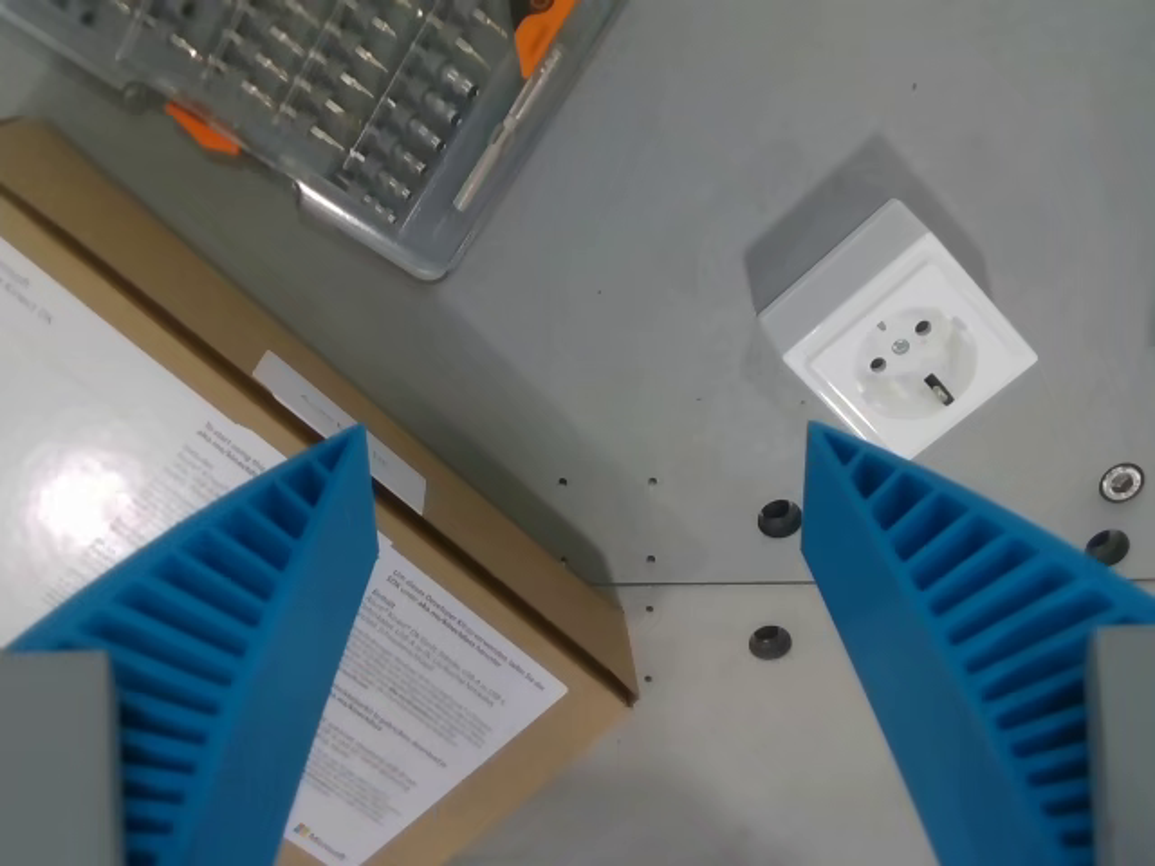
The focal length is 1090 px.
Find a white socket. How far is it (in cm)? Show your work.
Position in the image: (897, 334)
Edge pixels: (827, 258), (961, 419)
Size in the image = √((961 - 827)² + (419 - 258)²) = 209 px
True size ≈ 7.3 cm
Depth = focal length × true size / size in the image = 1090 × 7.3 / 209 = 38.1 cm
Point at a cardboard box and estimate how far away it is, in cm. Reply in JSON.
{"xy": [596, 659], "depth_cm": 40.7}
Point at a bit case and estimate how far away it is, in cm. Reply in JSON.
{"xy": [343, 91], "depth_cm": 35.6}
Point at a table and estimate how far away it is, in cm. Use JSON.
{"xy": [668, 307], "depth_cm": 40.6}
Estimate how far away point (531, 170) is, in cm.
38.4
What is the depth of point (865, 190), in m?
0.388
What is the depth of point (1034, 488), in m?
0.441
